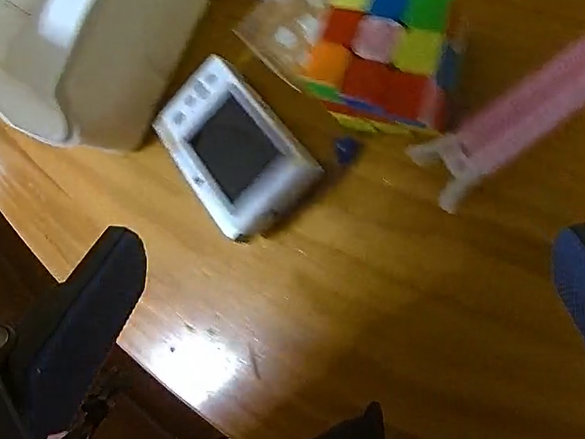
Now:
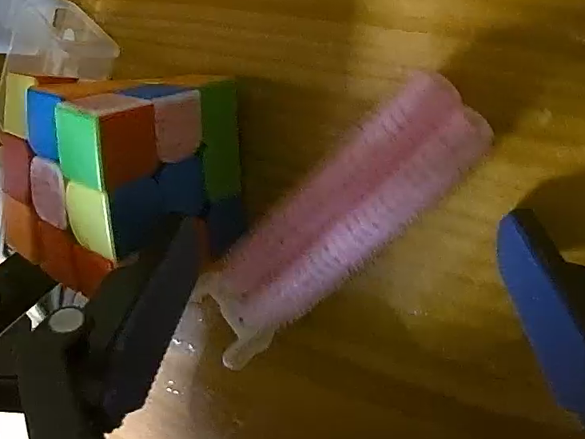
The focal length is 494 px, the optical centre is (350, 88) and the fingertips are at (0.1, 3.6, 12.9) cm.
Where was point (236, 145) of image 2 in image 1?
[463, 67]
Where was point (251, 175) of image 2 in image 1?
[466, 91]
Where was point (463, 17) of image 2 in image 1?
out of view
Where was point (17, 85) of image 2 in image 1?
out of view
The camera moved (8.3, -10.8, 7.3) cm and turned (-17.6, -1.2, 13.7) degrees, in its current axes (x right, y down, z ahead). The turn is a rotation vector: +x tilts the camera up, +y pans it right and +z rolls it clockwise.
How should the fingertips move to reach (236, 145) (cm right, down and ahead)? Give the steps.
Same point in image 1: (463, 67)
Lens distortion: small
Corrected for the turn = (463, 67) rotated by (17.6, 1.2, -13.7) degrees = (455, -122)
Shift in y = -122 - 145 = -267 px
Pixels from centre = -122 - 88 = -210 px
Depth = (focal length × move down - pixels from centre × move ahead) / shift = (494 × (-10.8) - (-210) × 7.3) / (-267) = (-5335.2 - (-1533)) / (-267) = -3802.2 / (-267) = 14.2 cm
Right of the camera = (x - centre x) × depth / focal length = (236 - 350) × 14.2 / 494 = -3.3 cm
Down from the camera = (y - centre y) × depth / focal length = (145 - 88) × 14.2 / 494 = 1.6 cm
Offset = (right, down, depth) - fingertips = (-3.3, 1.6, 14.2) - (0.1, 3.6, 12.9) = (-3.4, -2.0, 1.3) cm
Between the fingers? no
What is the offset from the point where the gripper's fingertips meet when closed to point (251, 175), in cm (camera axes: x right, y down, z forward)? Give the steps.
Same point in image 1: (466, 91)
Lens distortion: small
Corrected for the turn = (466, 91) rotated by (17.6, 1.2, -13.7) degrees = (462, -96)
Shift in y = -96 - 175 = -271 px
Pixels from centre = -96 - 88 = -184 px
Depth = (focal length × move down - pixels from centre × move ahead) / shift = (494 × (-10.8) - (-184) × 7.3) / (-271) = (-5335.2 - (-1343.2)) / (-271) = -3992 / (-271) = 14.7 cm
Right of the camera = (x - centre x) × depth / focal length = (251 - 350) × 14.7 / 494 = -2.9 cm
Down from the camera = (y - centre y) × depth / focal length = (175 - 88) × 14.7 / 494 = 2.6 cm
Offset = (right, down, depth) - fingertips = (-2.9, 2.6, 14.7) - (0.1, 3.6, 12.9) = (-3.0, -1.0, 1.8) cm
Between the fingers? no
